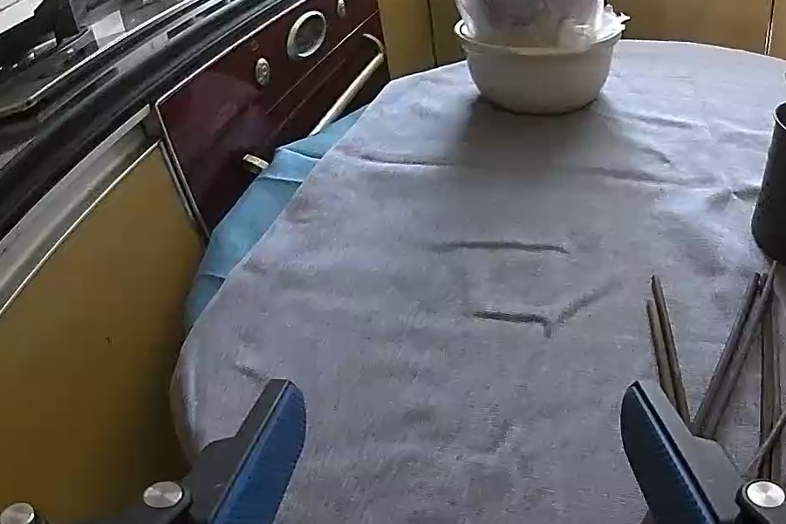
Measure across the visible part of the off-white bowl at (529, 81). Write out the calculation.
Physical span ≈ 15.0 cm
Edge pixels: (468, 69), (610, 66)
Span in pixels = sqrt((610 - 468)^2 + (69 - 66)^2) = 142 px
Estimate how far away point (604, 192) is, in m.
0.435
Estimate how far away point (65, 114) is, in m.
0.288
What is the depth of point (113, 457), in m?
0.329
